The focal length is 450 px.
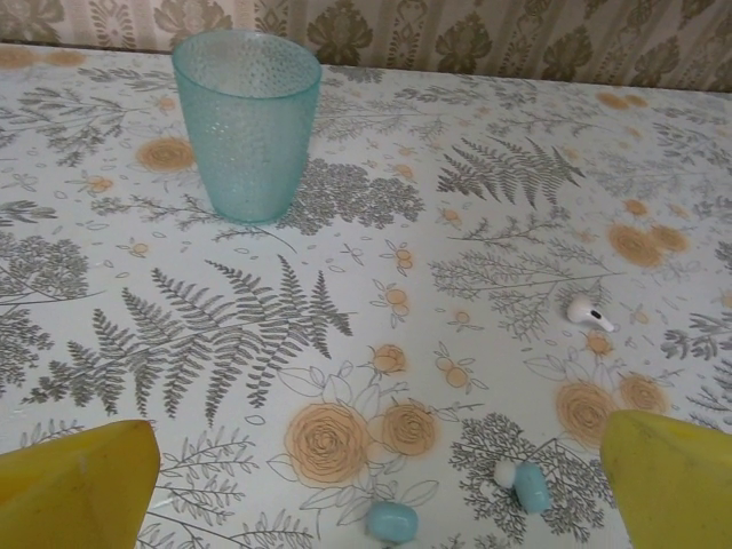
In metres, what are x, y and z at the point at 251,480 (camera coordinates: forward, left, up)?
(0.196, 0.053, -0.091)

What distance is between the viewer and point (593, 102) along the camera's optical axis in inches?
20.49

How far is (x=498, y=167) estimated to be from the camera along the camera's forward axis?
0.39 meters

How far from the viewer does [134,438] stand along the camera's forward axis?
8.6 centimetres

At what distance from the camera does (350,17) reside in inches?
17.65

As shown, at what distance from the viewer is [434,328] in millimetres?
267

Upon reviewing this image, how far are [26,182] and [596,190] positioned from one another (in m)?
0.44

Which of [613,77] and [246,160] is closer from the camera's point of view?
[246,160]

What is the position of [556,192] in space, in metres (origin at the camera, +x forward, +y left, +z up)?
(0.385, -0.162, 0.072)

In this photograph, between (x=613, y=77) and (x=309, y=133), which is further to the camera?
(x=613, y=77)

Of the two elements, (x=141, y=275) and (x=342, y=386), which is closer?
(x=342, y=386)

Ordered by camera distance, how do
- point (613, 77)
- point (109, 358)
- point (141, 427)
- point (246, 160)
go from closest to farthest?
point (141, 427), point (109, 358), point (246, 160), point (613, 77)

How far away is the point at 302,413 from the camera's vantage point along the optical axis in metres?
0.22

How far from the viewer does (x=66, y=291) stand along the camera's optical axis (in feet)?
0.79

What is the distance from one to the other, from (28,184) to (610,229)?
426 mm

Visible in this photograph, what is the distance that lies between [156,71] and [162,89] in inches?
1.27

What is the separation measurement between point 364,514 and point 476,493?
0.06m

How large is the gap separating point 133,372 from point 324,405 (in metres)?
0.10

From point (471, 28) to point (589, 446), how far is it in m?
0.44

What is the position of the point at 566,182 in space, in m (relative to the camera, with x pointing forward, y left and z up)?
(0.398, -0.177, 0.083)

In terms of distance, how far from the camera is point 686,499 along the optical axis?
0.07 meters

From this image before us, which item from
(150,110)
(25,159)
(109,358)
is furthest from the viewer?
(150,110)

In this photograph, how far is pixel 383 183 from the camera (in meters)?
0.35
